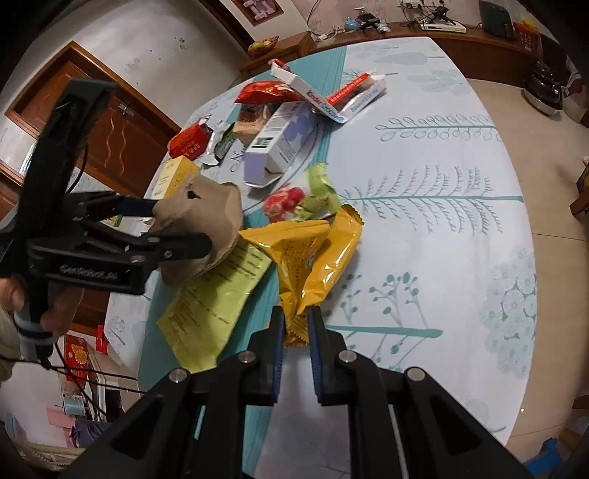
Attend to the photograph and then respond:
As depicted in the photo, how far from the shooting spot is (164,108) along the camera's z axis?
1.641 meters

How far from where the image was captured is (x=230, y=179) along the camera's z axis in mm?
267

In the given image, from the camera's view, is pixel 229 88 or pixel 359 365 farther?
pixel 229 88

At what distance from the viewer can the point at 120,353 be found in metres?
0.282

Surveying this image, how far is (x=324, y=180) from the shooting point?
6.21 inches

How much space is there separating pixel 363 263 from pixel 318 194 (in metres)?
0.059

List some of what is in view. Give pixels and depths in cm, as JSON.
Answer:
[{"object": "yellow snack wrapper", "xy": [319, 259], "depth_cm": 13.2}, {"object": "round table", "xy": [441, 229], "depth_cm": 13.3}]

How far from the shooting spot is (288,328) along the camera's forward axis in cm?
12.0

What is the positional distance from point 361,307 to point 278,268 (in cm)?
6.8

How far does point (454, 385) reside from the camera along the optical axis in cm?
9.5

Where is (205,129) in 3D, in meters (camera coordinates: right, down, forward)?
(-0.148, -0.206, 0.311)

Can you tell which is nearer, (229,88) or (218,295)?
(218,295)

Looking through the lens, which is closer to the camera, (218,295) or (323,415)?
(323,415)

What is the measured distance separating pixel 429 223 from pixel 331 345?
0.371 feet

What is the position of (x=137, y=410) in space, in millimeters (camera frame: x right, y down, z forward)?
(-48, 47, 43)

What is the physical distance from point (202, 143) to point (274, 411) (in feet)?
1.278

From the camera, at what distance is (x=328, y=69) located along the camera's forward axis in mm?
279

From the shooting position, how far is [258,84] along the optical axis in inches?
9.54
